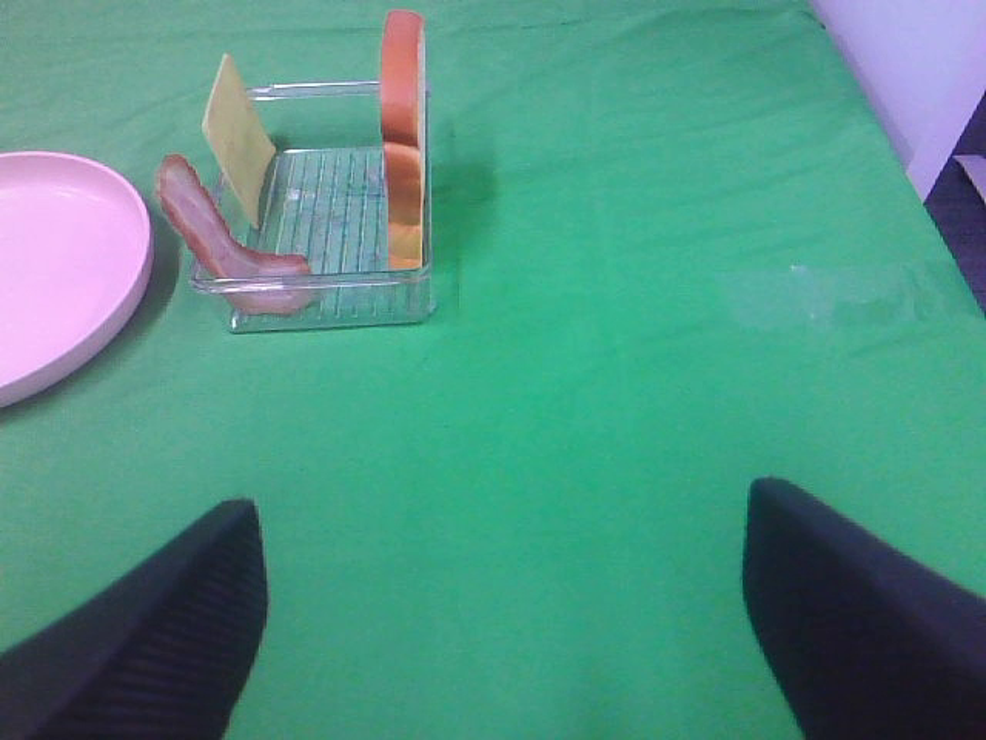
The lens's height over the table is 13.7 inches.
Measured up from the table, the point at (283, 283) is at 1.3 inches.
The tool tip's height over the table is 9.2 inches.
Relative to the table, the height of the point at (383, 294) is 0.6 inches.
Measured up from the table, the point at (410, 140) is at 3.9 inches.
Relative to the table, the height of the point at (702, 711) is 0.0 inches.
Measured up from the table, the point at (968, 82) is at 1.4 inches.
